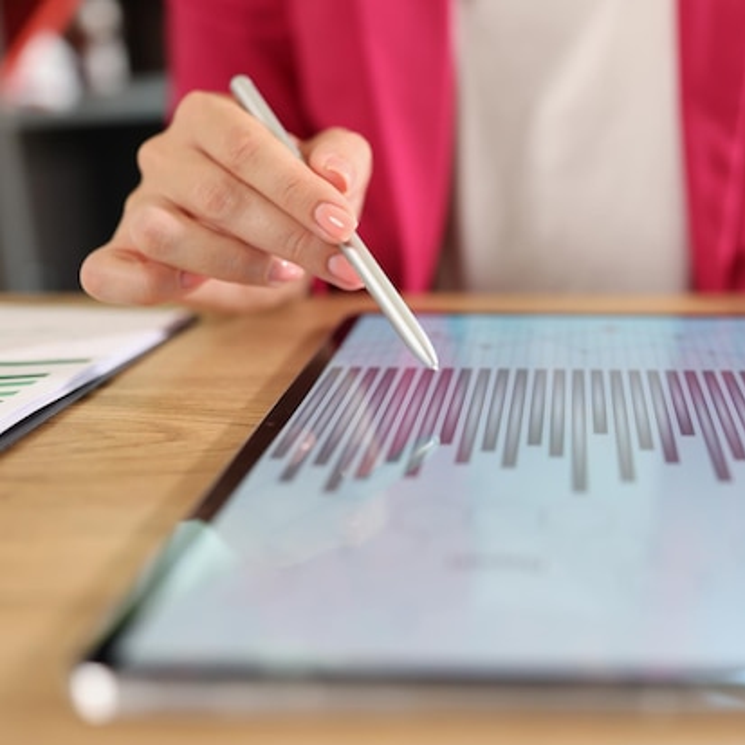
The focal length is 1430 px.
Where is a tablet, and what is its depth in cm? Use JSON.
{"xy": [547, 538], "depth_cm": 37.6}
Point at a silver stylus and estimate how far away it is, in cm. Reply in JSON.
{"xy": [354, 244], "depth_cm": 50.3}
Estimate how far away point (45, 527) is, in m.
0.401
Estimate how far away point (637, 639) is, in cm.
33.9
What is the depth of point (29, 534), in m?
0.397
